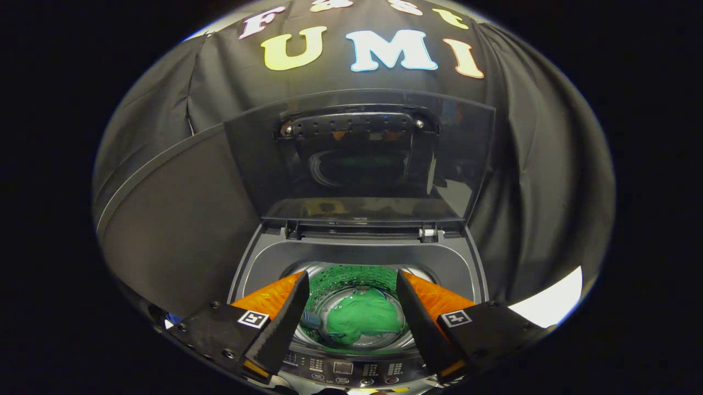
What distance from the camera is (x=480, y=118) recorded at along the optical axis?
0.148 meters

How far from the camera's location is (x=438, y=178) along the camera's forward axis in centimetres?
21.4

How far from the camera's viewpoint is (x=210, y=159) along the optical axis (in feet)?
0.634

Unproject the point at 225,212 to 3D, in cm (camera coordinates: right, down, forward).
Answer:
(-20.5, 1.2, 22.9)

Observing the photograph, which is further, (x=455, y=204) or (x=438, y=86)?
(x=438, y=86)

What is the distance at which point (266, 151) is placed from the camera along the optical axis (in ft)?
0.671

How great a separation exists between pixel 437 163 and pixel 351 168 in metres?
0.107

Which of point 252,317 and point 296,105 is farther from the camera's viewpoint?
point 296,105

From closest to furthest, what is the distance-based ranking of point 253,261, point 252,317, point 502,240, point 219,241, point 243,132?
point 252,317 < point 243,132 < point 219,241 < point 253,261 < point 502,240

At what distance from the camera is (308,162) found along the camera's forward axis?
0.702 feet

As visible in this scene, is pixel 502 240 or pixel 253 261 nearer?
pixel 253 261

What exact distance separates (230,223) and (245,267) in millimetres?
85

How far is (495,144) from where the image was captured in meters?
0.647

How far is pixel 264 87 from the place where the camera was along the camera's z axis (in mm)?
560

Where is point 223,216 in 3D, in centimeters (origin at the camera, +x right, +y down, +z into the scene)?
(-20.7, 2.0, 22.5)

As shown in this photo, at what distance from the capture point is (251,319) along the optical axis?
2.33 inches

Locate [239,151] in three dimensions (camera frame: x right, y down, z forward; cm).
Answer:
(-16.5, -8.8, 20.5)

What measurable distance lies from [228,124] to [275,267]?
253mm

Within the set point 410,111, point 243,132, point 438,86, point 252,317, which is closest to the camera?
point 252,317

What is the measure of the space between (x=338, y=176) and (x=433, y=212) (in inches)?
5.91

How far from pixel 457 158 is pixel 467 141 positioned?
3.0cm

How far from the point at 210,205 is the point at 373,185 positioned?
23.9cm

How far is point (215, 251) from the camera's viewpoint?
0.199 m
